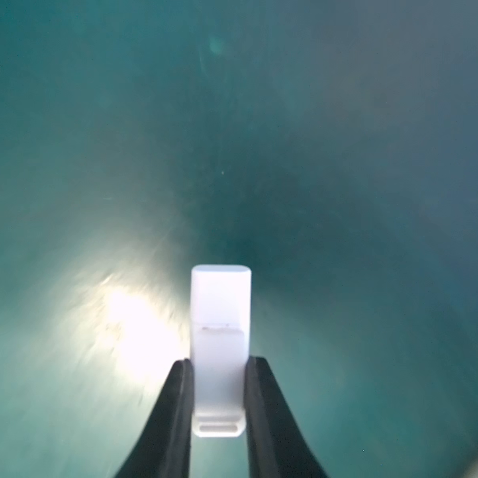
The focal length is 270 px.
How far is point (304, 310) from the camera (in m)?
0.131
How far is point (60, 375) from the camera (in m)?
0.130
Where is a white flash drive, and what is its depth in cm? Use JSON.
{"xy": [220, 287], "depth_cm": 8.0}
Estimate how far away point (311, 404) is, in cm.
13.8
